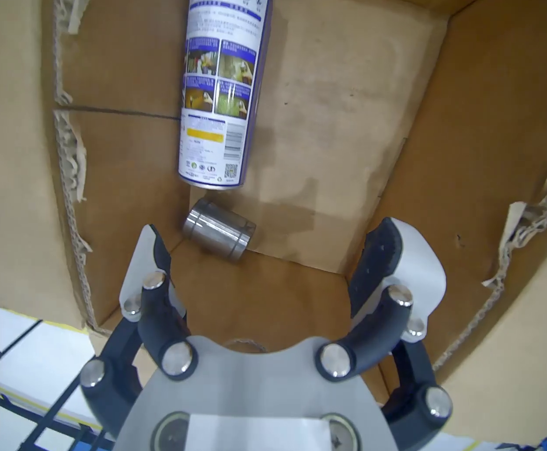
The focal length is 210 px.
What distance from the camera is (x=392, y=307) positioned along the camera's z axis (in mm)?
68

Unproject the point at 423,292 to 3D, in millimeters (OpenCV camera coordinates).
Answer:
(54, 24, 74)

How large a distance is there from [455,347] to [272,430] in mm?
130

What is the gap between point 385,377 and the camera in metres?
0.163

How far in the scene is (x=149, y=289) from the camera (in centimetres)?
7.6

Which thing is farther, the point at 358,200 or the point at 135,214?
the point at 358,200

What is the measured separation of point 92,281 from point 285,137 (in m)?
0.205

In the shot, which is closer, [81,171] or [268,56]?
[81,171]

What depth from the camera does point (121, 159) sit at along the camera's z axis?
127mm

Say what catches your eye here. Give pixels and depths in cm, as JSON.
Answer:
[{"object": "short metal cylinder", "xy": [218, 235], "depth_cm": 21.4}]

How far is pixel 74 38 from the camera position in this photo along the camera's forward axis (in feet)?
0.251

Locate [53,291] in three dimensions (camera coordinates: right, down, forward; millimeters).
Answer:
(-137, 42, 118)

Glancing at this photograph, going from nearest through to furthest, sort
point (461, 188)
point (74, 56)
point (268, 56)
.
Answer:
point (74, 56) < point (461, 188) < point (268, 56)

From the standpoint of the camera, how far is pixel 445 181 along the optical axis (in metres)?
0.146

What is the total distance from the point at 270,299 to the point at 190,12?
25.1cm

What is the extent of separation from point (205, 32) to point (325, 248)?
0.241 m

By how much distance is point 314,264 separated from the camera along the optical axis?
27.8 cm

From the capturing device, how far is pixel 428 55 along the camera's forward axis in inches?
6.89
